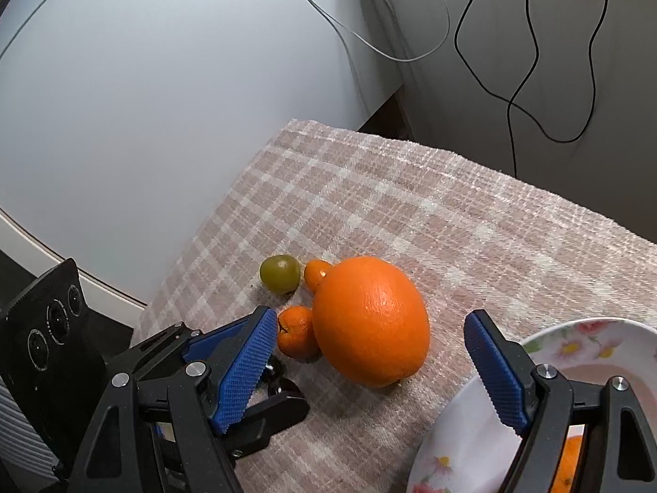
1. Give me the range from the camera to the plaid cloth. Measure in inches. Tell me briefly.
About 7.8 inches.
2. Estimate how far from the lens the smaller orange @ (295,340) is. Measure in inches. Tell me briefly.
7.1 inches or so.
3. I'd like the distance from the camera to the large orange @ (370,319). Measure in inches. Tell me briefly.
The camera is 5.1 inches from the large orange @ (370,319).
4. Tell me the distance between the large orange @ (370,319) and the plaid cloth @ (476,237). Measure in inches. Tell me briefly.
It's about 4.3 inches.
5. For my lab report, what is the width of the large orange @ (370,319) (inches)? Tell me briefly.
Probably around 2.4 inches.
